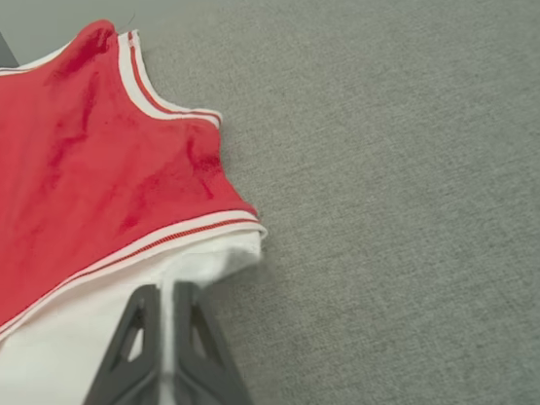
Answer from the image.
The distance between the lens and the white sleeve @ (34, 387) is 0.128 meters.
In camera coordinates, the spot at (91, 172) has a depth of 0.240 meters.
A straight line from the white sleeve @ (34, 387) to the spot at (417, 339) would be 0.121 meters long.
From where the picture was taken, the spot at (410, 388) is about 0.152 meters away.
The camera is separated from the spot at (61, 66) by 0.327 meters.
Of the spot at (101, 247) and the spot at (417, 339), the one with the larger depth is the spot at (101, 247).
